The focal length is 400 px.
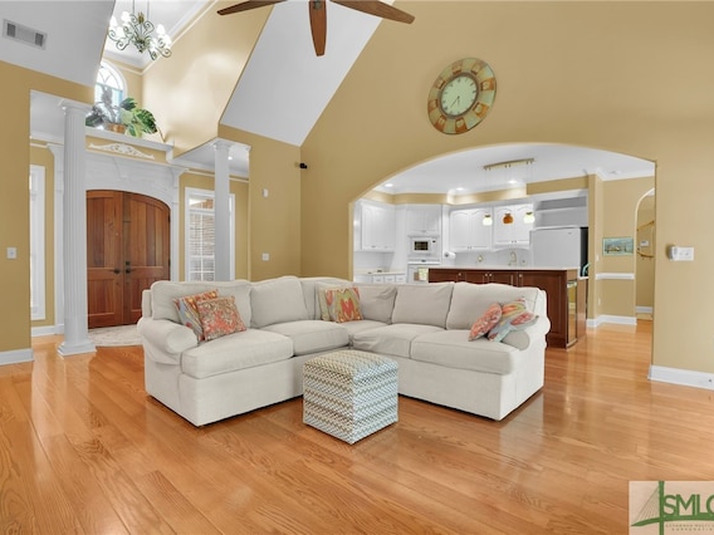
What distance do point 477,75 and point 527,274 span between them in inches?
104

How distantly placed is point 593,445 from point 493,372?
2.29ft

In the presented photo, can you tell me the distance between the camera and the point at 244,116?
5569 mm

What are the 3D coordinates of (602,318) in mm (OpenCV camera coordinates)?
(4595, 951, 7433)

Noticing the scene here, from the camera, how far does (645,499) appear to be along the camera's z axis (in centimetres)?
190

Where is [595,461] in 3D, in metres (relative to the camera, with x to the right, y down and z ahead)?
(1.34, 1.09, 2.23)

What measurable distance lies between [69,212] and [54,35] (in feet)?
6.35

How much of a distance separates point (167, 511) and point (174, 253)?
623cm

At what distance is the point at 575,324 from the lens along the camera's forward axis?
215 inches

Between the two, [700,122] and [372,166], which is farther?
[372,166]

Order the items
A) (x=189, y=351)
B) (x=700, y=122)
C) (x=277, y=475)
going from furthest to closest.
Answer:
(x=700, y=122) → (x=189, y=351) → (x=277, y=475)

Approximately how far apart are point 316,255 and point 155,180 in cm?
326

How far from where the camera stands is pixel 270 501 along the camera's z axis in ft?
6.08

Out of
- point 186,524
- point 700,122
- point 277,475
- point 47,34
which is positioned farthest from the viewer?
point 47,34

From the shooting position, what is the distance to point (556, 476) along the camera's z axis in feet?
6.79

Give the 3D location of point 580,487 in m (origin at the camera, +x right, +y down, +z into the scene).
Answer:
(1.11, 1.09, 1.97)

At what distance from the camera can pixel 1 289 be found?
170 inches

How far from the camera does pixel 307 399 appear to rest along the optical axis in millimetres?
2698

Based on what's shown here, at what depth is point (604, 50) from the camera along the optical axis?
3.87 m

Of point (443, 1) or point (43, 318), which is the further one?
point (43, 318)

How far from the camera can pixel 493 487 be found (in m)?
1.97

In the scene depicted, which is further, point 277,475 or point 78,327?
point 78,327

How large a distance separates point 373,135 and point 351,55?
1220 millimetres
